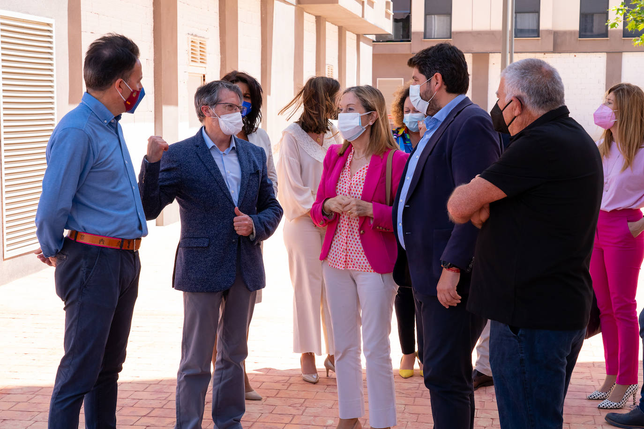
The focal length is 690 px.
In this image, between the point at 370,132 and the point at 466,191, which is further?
the point at 370,132

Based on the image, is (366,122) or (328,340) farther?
(328,340)

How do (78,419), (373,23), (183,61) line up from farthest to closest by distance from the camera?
(373,23), (183,61), (78,419)

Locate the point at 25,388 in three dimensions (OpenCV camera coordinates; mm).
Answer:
(-2163, 1272, 5016)

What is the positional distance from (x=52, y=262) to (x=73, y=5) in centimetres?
770

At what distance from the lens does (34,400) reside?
4.80 metres

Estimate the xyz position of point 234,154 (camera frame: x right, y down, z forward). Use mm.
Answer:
(-545, -375, 4289)

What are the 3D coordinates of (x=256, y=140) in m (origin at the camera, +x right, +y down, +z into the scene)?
(-0.50, -0.57, 5.31)

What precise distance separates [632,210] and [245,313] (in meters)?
2.71

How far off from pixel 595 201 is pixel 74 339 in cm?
254

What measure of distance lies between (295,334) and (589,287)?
9.07 feet

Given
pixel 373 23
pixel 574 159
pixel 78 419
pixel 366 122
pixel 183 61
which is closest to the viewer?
pixel 574 159

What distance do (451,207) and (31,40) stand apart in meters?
7.72

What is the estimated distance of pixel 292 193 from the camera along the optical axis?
5172mm

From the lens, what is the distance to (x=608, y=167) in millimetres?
4867

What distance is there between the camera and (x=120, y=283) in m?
3.63

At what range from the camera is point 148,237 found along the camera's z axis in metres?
11.8

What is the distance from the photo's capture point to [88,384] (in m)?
3.47

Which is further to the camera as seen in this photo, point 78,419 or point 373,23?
point 373,23

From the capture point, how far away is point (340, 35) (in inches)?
1010

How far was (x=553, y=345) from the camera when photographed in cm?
286

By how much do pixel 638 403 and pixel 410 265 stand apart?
2131mm

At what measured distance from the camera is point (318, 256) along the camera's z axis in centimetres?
527
